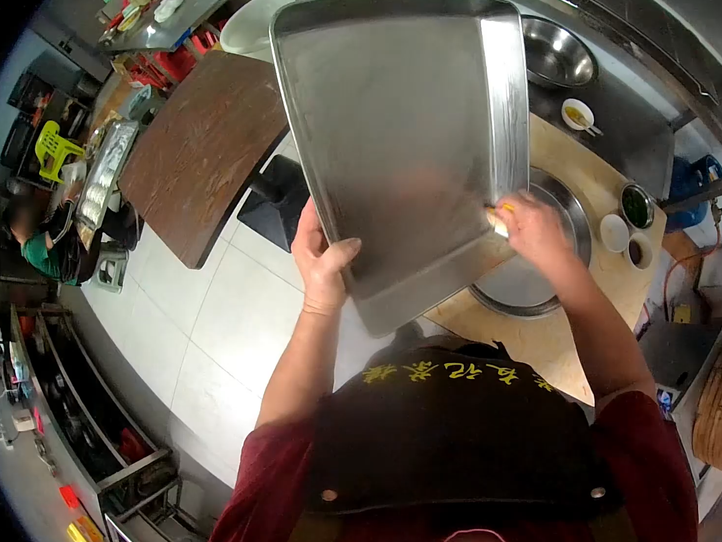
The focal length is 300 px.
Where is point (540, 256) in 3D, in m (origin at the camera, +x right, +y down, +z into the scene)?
(0.217, -0.019, 0.319)

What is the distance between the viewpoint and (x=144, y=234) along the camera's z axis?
1.576m

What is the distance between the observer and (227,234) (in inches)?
58.32

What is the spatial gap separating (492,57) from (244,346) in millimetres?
1472

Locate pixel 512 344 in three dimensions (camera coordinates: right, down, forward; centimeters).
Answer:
(38.9, 19.2, 69.2)

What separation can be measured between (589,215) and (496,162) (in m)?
0.456

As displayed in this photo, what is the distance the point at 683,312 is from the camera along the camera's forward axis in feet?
3.170

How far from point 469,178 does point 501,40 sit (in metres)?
0.226

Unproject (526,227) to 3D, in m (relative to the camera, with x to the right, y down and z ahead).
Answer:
(0.203, -0.055, 0.329)

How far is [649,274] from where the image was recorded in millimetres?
587

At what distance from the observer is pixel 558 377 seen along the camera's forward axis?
644 millimetres

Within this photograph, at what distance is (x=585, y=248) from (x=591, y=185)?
213 millimetres

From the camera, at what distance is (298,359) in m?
0.339

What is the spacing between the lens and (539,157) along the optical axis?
0.704 m

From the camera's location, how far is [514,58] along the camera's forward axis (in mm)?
287

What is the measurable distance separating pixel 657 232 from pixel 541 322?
0.516 meters

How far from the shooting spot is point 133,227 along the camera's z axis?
159.6 cm
